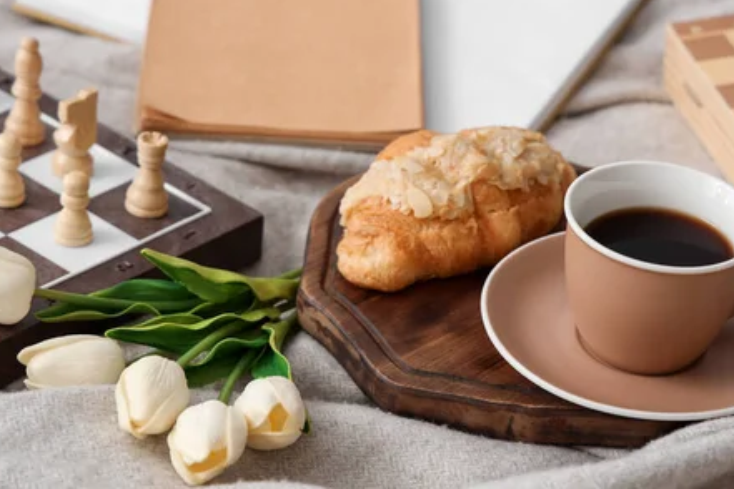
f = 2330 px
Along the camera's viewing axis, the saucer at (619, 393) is 1033 millimetres out.
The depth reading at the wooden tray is 1057 millimetres.
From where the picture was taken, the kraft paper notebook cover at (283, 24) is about 1347 millimetres away.
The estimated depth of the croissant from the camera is 1091 millimetres.
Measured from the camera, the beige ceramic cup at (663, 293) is 1000 millimetres away.
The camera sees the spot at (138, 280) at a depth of 1101 millimetres.
